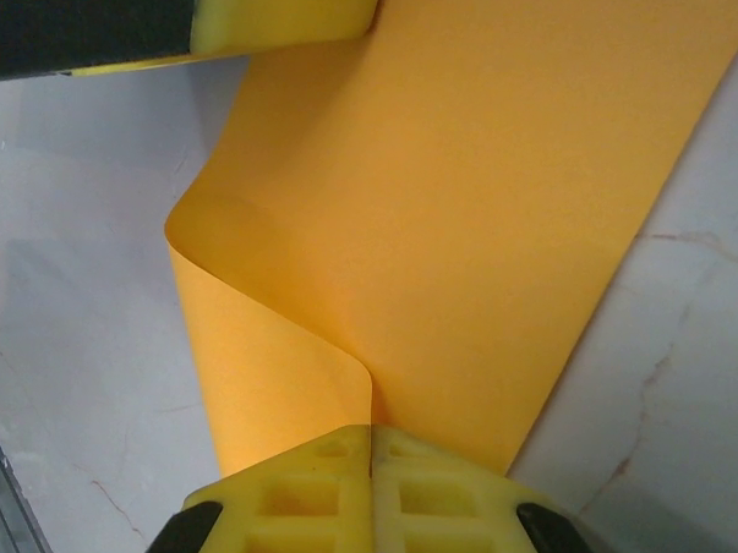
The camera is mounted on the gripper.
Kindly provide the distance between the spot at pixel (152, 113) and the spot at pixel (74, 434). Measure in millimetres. 145 mm.
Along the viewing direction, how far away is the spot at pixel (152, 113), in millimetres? 152 mm.
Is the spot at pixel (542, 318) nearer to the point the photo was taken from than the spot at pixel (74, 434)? Yes.
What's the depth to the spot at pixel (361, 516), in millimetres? 61 mm.
